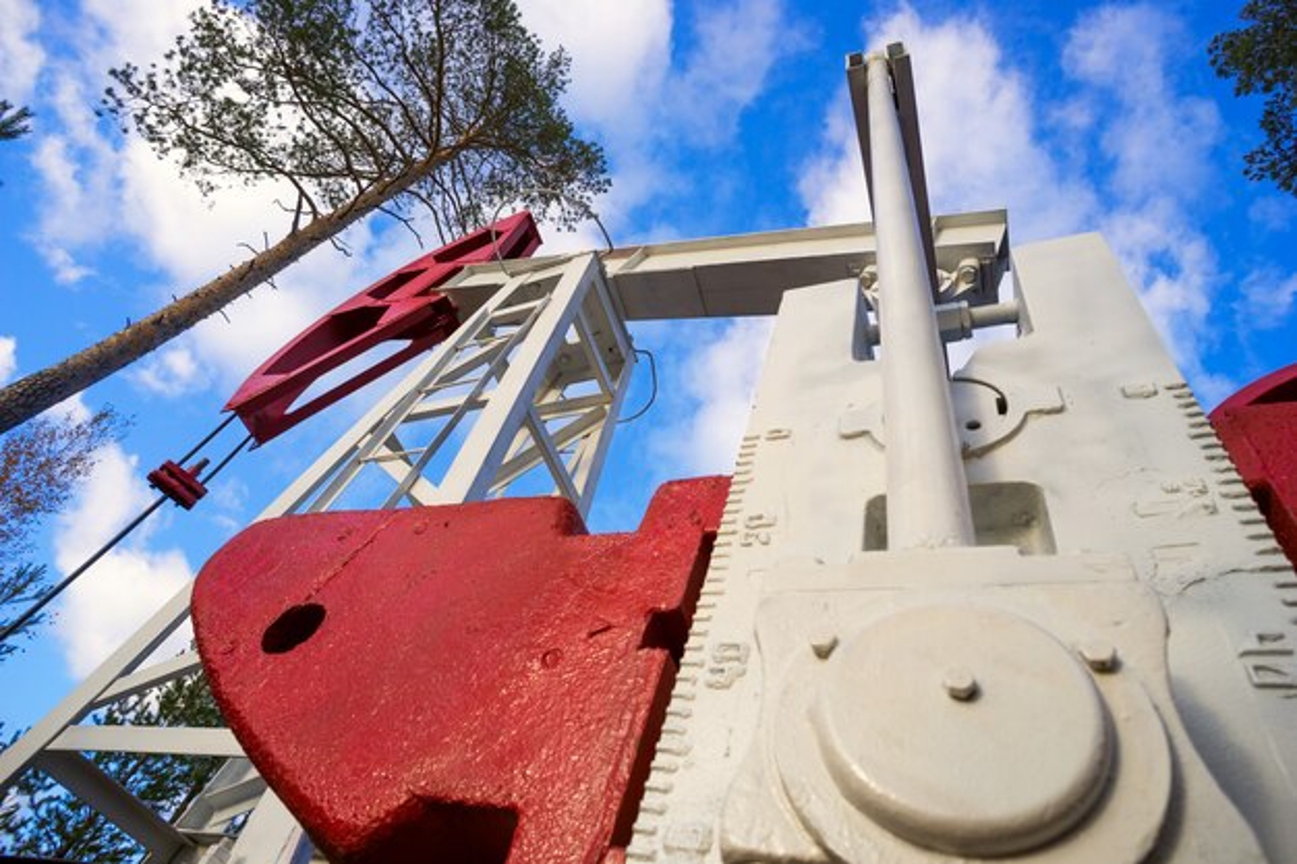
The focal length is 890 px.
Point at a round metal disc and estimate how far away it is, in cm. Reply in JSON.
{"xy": [964, 730], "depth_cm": 101.4}
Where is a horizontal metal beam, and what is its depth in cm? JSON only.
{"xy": [753, 268], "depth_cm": 452.2}
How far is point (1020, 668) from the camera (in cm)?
104.0
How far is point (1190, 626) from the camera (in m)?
1.273
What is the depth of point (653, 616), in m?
1.557
